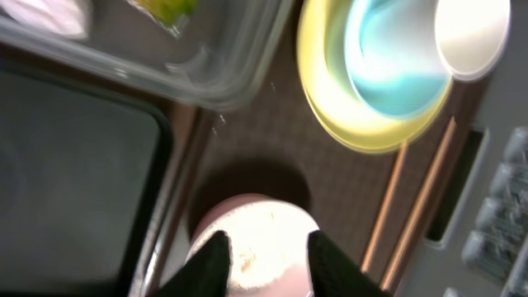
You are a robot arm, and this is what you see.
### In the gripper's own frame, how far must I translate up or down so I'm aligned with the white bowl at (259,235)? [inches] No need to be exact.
Down by 4 in

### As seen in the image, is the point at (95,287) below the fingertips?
Yes

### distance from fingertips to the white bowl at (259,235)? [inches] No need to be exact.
7 in

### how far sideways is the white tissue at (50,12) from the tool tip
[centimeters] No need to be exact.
Left by 12 cm

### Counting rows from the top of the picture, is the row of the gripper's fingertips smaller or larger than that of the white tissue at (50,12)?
Larger

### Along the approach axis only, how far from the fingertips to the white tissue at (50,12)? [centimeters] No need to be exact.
9 cm

